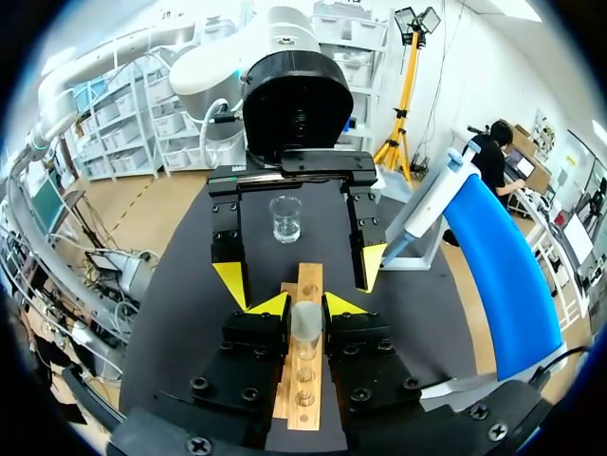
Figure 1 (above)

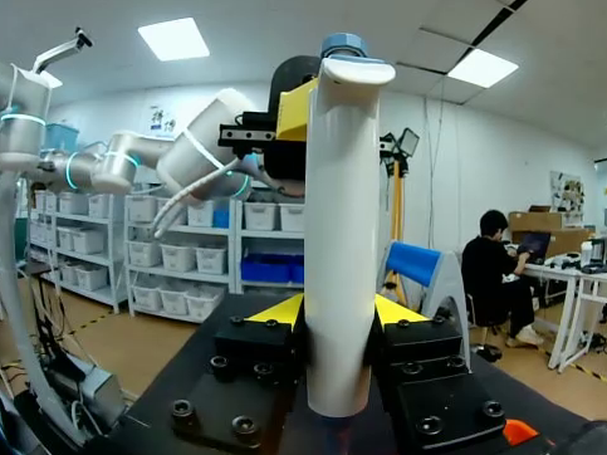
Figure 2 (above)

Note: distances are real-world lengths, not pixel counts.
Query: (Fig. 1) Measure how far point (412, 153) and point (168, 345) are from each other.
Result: Around 2.729 meters
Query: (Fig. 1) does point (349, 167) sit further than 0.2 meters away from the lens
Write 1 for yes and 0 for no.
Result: 0
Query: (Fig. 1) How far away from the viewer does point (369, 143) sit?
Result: Around 1.822 meters
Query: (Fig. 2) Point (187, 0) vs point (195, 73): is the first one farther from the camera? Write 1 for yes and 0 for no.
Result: 0
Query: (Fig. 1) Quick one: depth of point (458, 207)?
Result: Around 0.190 meters
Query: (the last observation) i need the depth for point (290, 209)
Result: Around 2.220 meters
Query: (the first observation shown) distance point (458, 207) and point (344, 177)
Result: Around 0.156 meters
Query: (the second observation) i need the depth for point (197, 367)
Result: Around 0.477 meters
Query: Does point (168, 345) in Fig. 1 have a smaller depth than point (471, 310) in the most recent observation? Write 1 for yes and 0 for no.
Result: 1
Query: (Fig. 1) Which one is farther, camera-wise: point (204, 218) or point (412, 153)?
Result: Point (412, 153)
